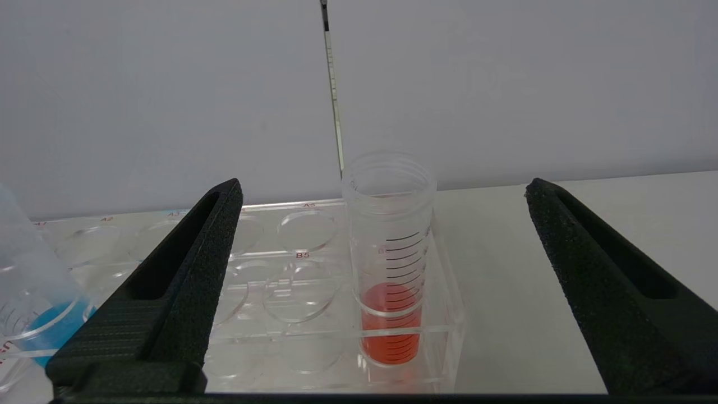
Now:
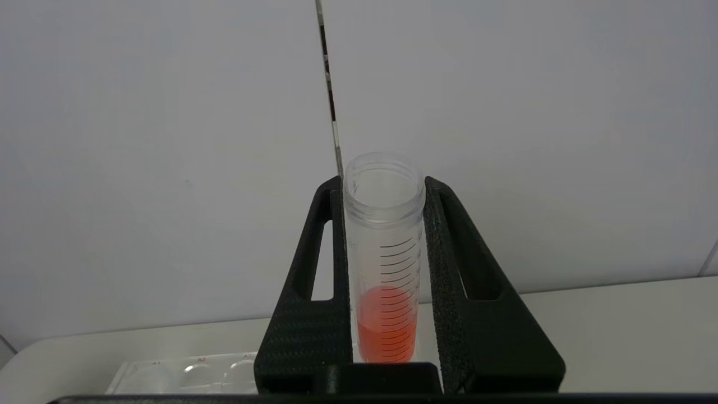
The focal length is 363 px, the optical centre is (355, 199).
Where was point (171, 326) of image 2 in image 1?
[104, 218]
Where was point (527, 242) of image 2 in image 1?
[567, 106]
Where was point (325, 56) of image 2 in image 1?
out of view
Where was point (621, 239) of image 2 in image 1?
[692, 107]
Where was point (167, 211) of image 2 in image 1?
[65, 29]
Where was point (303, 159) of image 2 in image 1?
out of view
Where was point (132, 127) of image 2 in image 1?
out of view
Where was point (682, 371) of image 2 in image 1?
out of view
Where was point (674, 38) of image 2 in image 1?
out of view
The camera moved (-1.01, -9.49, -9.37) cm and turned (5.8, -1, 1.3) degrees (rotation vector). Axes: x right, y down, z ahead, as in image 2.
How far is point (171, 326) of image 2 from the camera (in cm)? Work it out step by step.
Match in image 1: (104, 218)
Lens distortion: small
Without the rotation = (104, 218) rotated by (-5.8, 1, -1.3) degrees = (111, 260)
Disparity in y = 260 - 326 = -66 px
Pixels from centre = 260 - 199 = 61 px
Depth = (focal length * move down - pixels from centre * move ahead) / disparity = (363 * (-9.49) - 61 * (-9.37)) / (-66) = (-3444.87 - (-571.57)) / (-66) = -2873.3 / (-66) = 43.5 cm
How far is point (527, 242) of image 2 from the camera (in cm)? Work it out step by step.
Match in image 1: (567, 106)
Lens distortion: small
Without the rotation = (567, 106) rotated by (-5.8, 1, -1.3) degrees = (569, 139)
Disparity in y = 139 - 242 = -103 px
Pixels from centre = 139 - 199 = -60 px
Depth = (focal length * move down - pixels from centre * move ahead) / disparity = (363 * (-9.49) - (-60) * (-9.37)) / (-103) = (-3444.87 - 562.2) / (-103) = -4007.07 / (-103) = 38.9 cm
